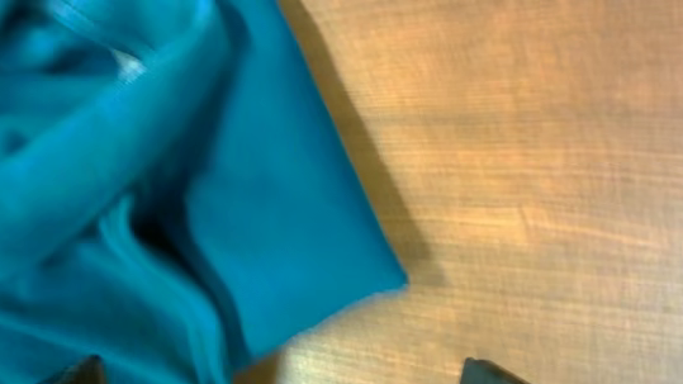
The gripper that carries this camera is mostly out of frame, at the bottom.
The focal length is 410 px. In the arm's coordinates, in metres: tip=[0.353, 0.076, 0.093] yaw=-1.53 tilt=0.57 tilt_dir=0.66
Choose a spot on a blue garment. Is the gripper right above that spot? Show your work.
Blue garment: at (134, 226)
Spot straight below the gripper: (370, 308)
Gap right in the image ≈ -0.116 m
Gap up in the image ≈ 0.038 m
Image right, in the arm's axes = (cos(yaw), sin(yaw)) = (cos(-1.53), sin(-1.53)) = (0.041, -0.999)
Image up, in the arm's axes = (-sin(yaw), cos(yaw)) = (0.999, 0.041)
Move = gap right × image right + gap up × image up = -0.116 × (0.041, -0.999) + 0.038 × (0.999, 0.041) = (0.033, 0.117) m
New position = tip + move = (0.353, 0.076) + (0.033, 0.117) = (0.386, 0.193) m
Length of the move = √(0.033² + 0.117²) = 0.122 m
Lined up (within 0.02 m)? 0.122 ≥ 0.02, so no
